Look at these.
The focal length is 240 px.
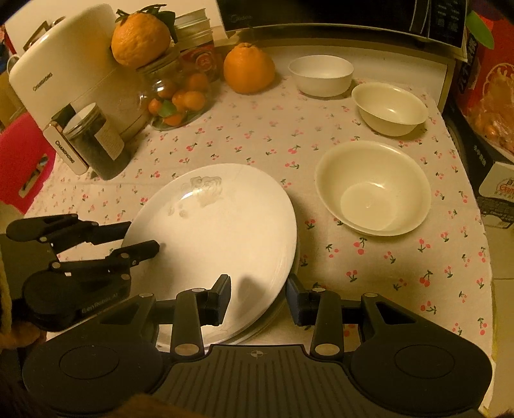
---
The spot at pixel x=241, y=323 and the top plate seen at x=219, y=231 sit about 0.085 m from each other.
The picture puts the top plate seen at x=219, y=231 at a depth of 0.203 m.
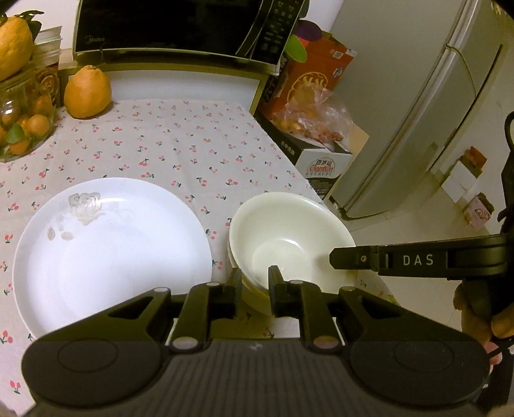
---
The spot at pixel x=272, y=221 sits 0.233 m from the camera.
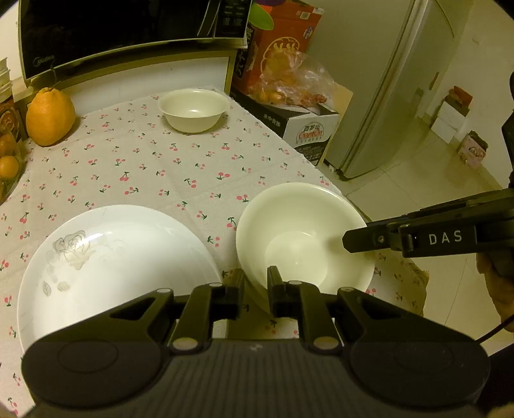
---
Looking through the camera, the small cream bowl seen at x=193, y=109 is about 0.376 m away.
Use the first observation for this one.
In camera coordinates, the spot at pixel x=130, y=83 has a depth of 0.340 m.
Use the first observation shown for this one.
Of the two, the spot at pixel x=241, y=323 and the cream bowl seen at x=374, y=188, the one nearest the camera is the spot at pixel x=241, y=323.
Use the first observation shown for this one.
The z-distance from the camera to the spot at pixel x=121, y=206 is 0.307 m.
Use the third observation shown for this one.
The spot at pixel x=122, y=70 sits 0.353 m from the camera.
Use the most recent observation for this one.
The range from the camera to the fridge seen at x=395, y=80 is 0.534 m.
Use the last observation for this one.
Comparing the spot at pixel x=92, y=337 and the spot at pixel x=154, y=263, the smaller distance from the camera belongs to the spot at pixel x=92, y=337.
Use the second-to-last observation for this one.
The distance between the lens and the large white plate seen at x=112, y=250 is 0.188 m.
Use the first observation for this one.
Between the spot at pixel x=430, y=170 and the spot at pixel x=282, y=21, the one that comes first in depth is the spot at pixel x=430, y=170.
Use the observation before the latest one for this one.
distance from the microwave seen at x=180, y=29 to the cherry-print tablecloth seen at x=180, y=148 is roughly 0.245 m
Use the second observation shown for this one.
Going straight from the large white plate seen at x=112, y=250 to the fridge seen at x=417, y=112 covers 0.813 m.
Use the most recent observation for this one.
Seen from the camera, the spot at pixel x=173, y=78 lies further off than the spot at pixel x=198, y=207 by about 0.178 m.
